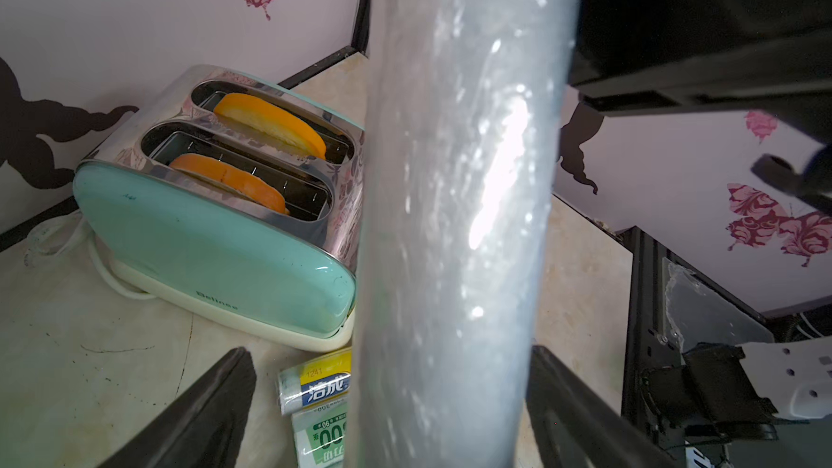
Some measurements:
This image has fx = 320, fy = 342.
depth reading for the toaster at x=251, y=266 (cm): 25
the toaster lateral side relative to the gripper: left
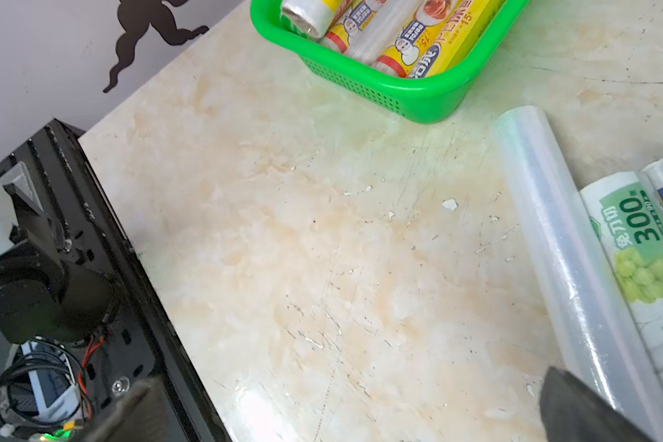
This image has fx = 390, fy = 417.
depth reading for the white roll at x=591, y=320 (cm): 26
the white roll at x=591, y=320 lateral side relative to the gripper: right
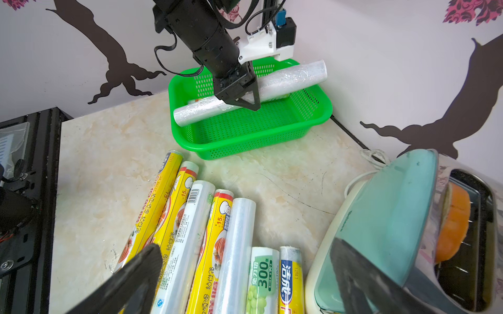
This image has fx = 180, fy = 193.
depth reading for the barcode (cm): 35
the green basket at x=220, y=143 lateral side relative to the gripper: left
